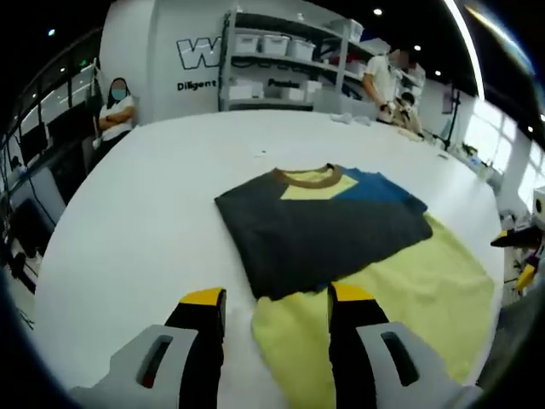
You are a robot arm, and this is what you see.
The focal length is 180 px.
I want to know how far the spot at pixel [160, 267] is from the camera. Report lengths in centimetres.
About 15.3 centimetres.
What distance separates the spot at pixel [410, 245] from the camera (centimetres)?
About 19.7 centimetres.
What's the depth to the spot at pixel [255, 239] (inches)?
The depth is 7.5 inches.
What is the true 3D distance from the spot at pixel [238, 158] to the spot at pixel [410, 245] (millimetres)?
~347 millimetres
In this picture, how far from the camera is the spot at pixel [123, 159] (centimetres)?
Estimated at 35.2 centimetres.
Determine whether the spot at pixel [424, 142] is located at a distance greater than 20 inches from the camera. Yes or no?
Yes.
